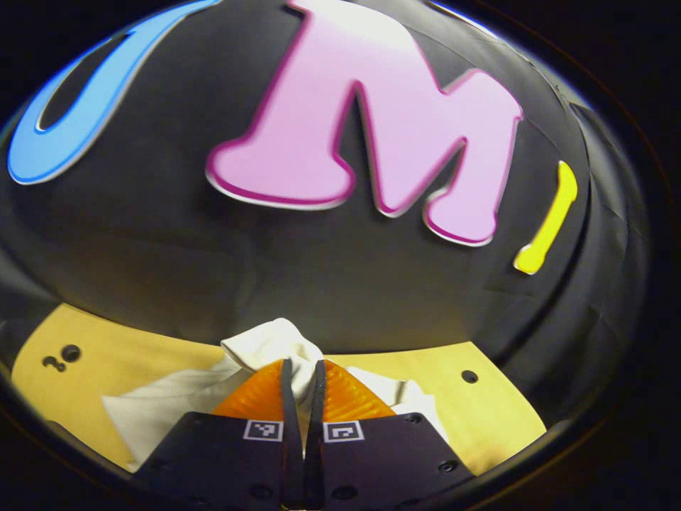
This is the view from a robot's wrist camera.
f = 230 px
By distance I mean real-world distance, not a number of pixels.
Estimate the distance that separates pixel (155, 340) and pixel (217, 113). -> 42.6 cm
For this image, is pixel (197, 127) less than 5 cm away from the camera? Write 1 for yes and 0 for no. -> 0
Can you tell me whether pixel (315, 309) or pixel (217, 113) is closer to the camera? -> Pixel (217, 113)
